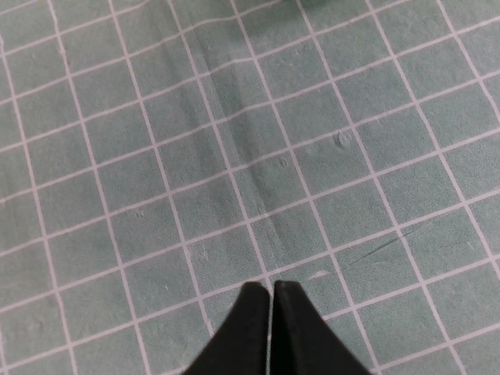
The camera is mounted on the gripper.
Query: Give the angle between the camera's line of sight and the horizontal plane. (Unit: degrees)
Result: Roughly 74 deg.
